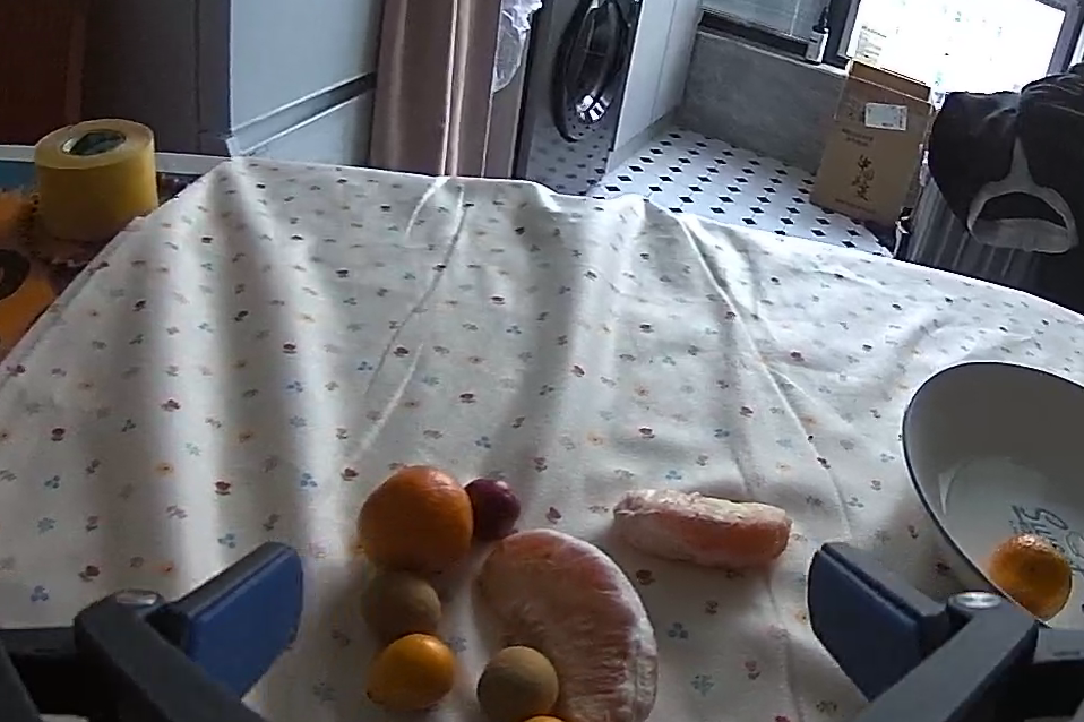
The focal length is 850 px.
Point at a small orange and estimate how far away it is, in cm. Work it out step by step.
Location: (420, 514)
Edge pixels: (359, 519), (473, 519)
Size in pixels = 473 - 359 = 114 px
Physical size ~ 4.1 cm
Distance from the camera = focal length * physical size / size in pixels = 850 * 4.1 / 114 = 30.6 cm
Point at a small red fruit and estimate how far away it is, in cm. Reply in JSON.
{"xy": [496, 504], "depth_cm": 31.8}
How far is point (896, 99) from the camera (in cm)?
234.6
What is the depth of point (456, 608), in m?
0.295
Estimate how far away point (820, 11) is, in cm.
265.7
